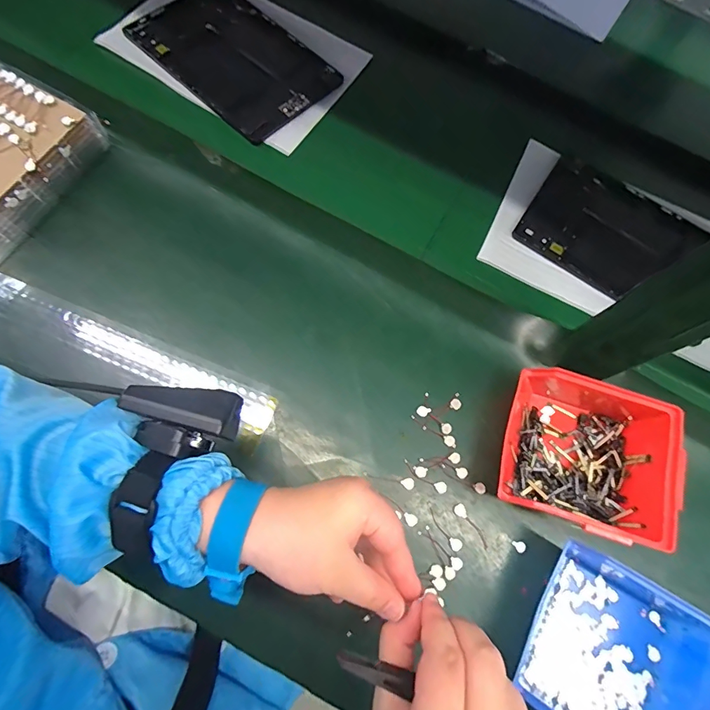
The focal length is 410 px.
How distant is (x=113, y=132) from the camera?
0.440 m

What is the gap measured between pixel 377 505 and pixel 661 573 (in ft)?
1.078

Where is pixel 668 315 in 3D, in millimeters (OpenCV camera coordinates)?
(222, -28, 293)

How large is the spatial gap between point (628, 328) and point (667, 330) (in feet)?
0.088

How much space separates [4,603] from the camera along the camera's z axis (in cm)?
24.8

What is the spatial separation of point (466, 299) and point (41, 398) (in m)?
0.371

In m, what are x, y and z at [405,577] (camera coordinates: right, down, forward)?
(0.030, 0.135, 0.251)

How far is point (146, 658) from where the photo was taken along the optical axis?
36.9cm

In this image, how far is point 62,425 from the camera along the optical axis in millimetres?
253

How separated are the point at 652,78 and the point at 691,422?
646mm

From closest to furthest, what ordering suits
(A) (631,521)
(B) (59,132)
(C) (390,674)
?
(C) (390,674) < (A) (631,521) < (B) (59,132)

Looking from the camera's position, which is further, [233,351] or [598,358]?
[233,351]

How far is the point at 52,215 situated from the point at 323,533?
435 millimetres

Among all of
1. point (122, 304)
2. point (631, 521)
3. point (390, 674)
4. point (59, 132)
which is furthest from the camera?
point (122, 304)

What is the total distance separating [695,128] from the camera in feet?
2.400

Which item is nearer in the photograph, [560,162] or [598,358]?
[598,358]

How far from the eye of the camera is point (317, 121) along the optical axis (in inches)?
19.75

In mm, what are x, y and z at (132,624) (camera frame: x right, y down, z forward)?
(-201, 244, 374)

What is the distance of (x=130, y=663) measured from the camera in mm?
359

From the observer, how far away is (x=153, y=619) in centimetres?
39.1

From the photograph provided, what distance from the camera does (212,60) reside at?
526mm

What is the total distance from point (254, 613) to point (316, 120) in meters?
0.521

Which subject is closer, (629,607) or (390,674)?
(390,674)
